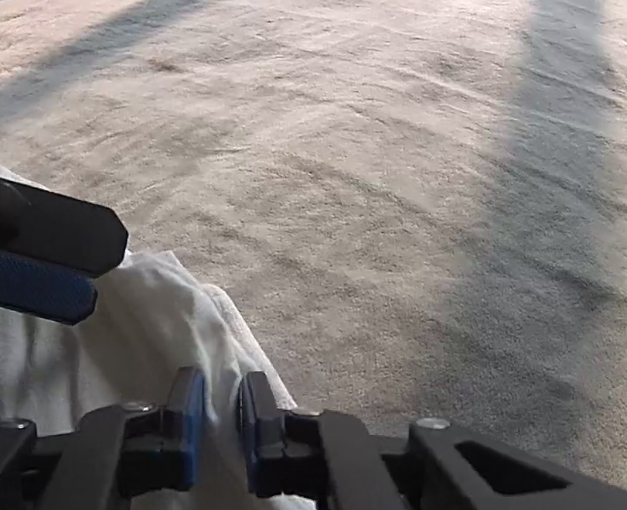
Question: I need to know which is nearer the camera, point [588, 264] or point [232, 25].
Answer: Point [588, 264].

Question: I need to know which is nearer the camera, point [170, 226] or point [390, 359].
Answer: Point [390, 359].

Question: I need to know which is nearer the camera, point [64, 127] or point [260, 230].
Answer: Point [260, 230].

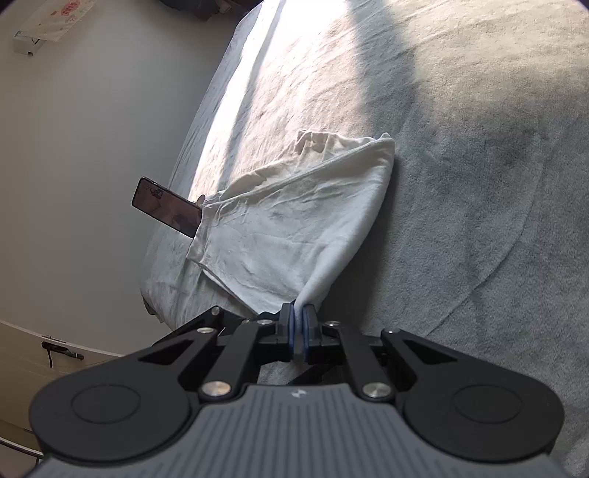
Question: I need to know which is nearer the camera, point [357, 187] or point [128, 101].
Answer: Point [357, 187].

Question: I need to know which is nearer the camera, point [408, 413] or point [108, 157].
Answer: Point [408, 413].

Question: I need to know which is nearer the camera, point [387, 235] or point [202, 416].
Answer: Point [202, 416].

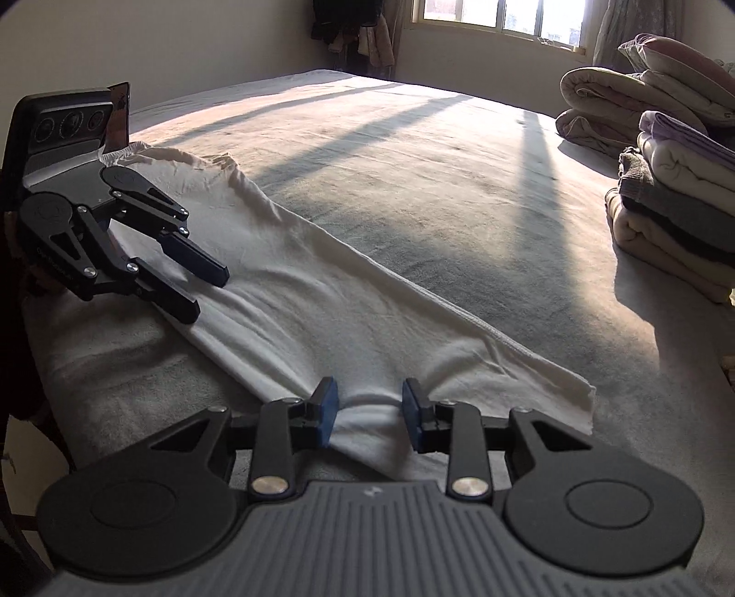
Question: I need to know which is nearer the camera, point [574, 444] or point [429, 61].
Answer: Point [574, 444].

Question: I need to know which is nearer the camera, point [656, 202] or point [400, 44].
Answer: Point [656, 202].

Question: I need to know which is nearer the camera, point [178, 227] or point [217, 197].
Answer: Point [178, 227].

